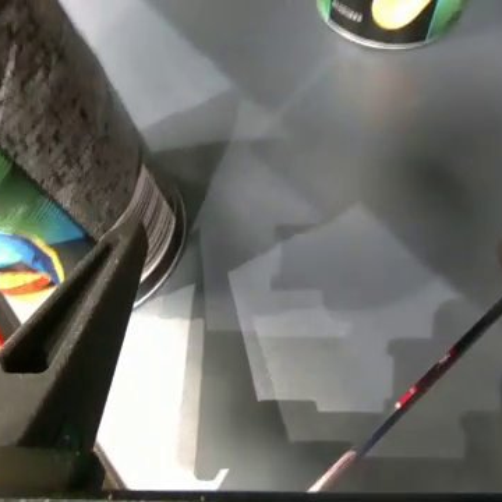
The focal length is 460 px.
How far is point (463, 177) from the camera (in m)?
0.185
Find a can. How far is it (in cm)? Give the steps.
Location: (382, 23)
Endpoints: (328, 24), (452, 24)
Size in pixels = 452 - 328 = 124 px
True size ≈ 5.7 cm
Depth = focal length · true size / size in pixels = 460 · 5.7 / 124 = 21.1 cm
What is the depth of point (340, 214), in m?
0.179
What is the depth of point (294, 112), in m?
0.199
